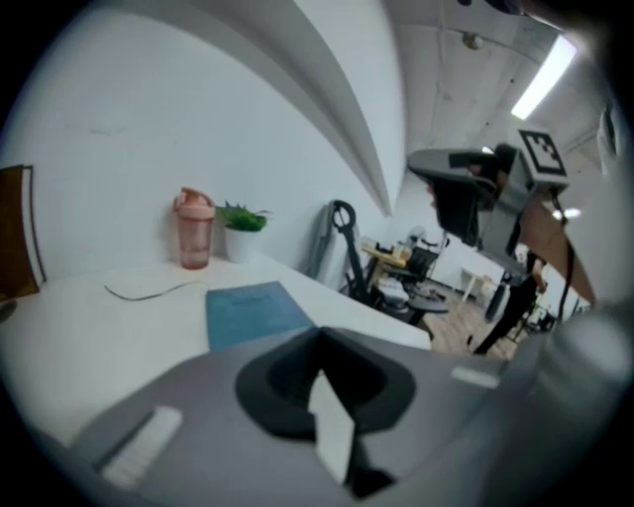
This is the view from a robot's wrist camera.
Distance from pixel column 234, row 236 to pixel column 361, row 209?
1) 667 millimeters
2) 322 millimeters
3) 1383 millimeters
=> 3
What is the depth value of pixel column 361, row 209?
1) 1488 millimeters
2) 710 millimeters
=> 1
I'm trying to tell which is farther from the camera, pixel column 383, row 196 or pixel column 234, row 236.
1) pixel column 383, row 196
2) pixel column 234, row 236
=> 1
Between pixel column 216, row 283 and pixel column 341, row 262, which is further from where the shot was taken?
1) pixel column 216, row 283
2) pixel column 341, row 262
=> 2
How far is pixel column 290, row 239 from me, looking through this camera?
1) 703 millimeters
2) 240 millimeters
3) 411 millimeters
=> 1
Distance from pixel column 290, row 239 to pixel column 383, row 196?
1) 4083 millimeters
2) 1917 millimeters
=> 2
